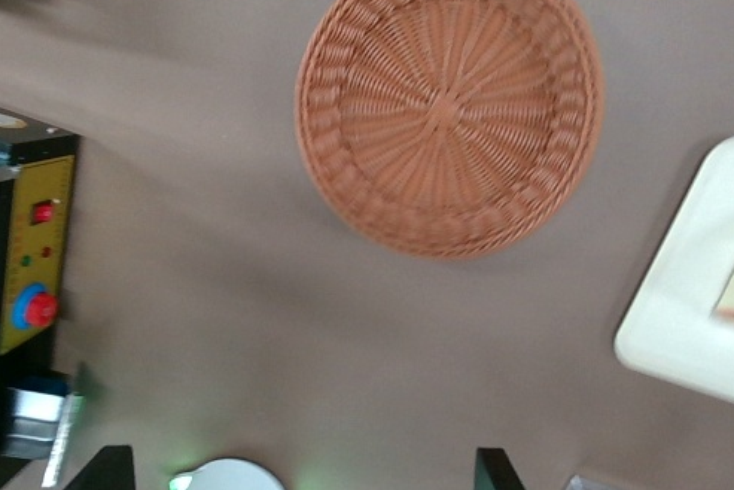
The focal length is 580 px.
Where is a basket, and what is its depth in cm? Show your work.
Location: (450, 100)
Opposite edges: (295, 102), (603, 102)
Size in pixels = 603 - 295 = 308 px
Actual size ≈ 29.2 cm
Depth = focal length · actual size / size in pixels = 580 · 29.2 / 308 = 55.0 cm
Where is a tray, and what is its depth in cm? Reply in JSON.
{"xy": [706, 338], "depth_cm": 63.8}
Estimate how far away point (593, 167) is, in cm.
60.4
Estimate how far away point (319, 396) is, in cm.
74.5
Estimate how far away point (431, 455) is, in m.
0.744
